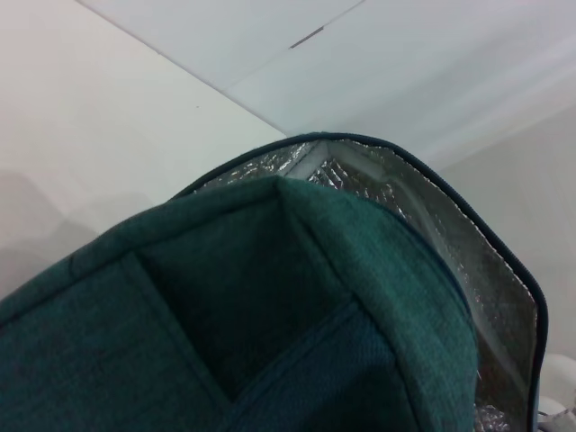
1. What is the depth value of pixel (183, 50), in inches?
Looks like 21.7 inches.
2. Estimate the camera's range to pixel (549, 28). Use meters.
Estimated at 0.897 meters.
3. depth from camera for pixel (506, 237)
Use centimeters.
About 159.7 centimeters.
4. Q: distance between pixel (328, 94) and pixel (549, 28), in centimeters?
Straight line: 40.5 centimeters.
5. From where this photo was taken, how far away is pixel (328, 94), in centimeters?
It's roughly 78.6 centimeters from the lens.
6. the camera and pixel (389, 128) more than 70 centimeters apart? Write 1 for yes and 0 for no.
1
